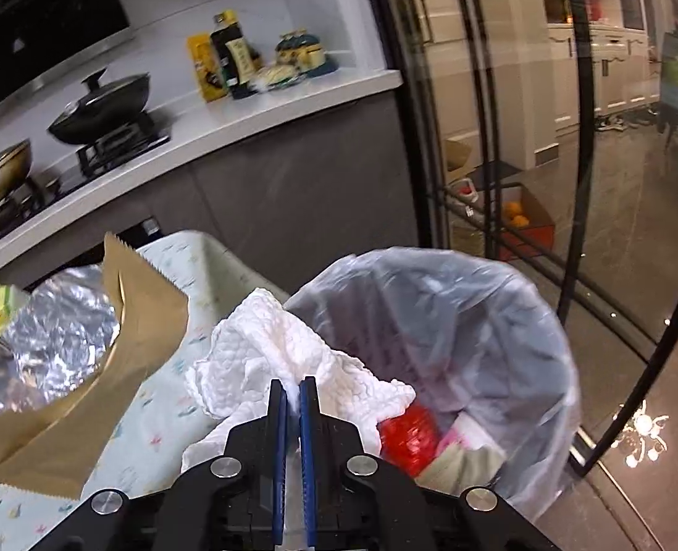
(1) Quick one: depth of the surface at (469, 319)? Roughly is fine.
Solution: ~33 centimetres
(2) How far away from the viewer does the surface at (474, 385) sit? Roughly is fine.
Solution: ~39 centimetres
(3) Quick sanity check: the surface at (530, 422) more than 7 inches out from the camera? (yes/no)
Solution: Yes
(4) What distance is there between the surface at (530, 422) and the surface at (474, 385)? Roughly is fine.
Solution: ~12 centimetres
